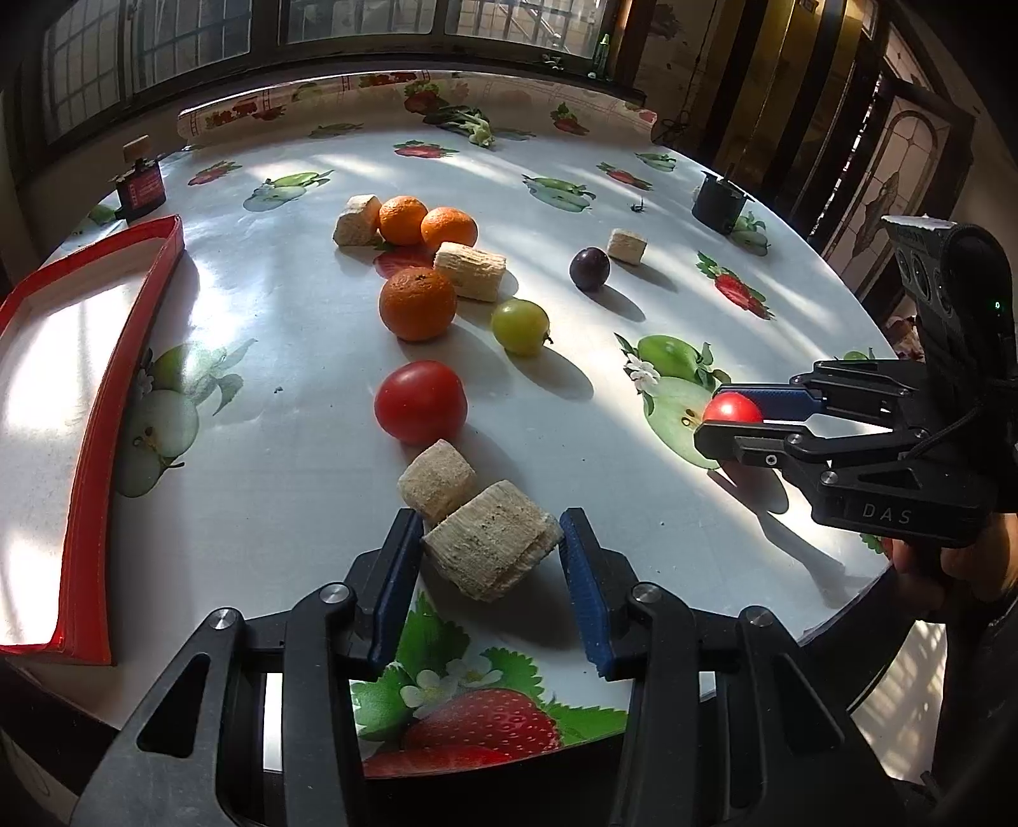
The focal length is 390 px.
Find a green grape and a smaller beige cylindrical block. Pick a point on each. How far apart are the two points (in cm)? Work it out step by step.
Green grape: at (520, 326), depth ≈ 17.5 cm
Smaller beige cylindrical block: at (438, 481), depth ≈ 12.2 cm
Difference in the image plane ≈ 6.9 cm
Depth difference = 17.5 - 12.2 = 5.3 cm
Total distance = sqrt(difference in the image plane^2 + depth difference^2) = sqrt(6.9^2 + 5.3^2) = 8.7 cm
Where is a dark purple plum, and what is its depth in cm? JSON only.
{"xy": [589, 269], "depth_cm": 22.2}
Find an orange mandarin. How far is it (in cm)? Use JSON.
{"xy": [417, 304], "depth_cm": 16.4}
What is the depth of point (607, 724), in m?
0.092
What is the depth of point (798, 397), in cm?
14.8
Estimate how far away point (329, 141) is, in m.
0.389
